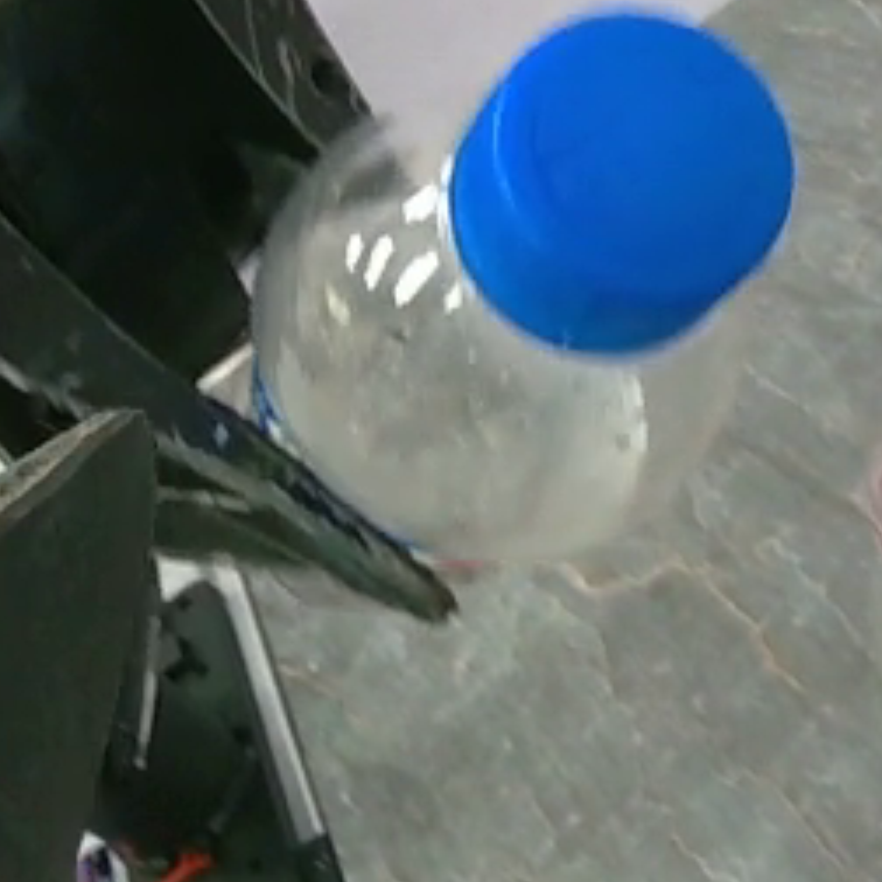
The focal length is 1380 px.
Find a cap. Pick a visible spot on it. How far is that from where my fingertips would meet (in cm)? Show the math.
Where the fingertips would meet: pixel (541, 446), depth ~ 14.9 cm
Cap: pixel (621, 176), depth ~ 12.7 cm
Forward = object depth - fingertip depth = 12.7 - 14.9 = -2.2 cm
Right of the fingertips ~ 0.8 cm
Down from the fingertips ~ -2.8 cm
Straight-line distance = sqrt(forward**2 + right**2 + down**2) = sqrt((-2.2)**2 + 0.8**2 + (-2.8)**2) = 3.6 cm
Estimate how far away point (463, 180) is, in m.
0.134
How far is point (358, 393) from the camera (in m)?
0.170
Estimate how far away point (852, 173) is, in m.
0.627
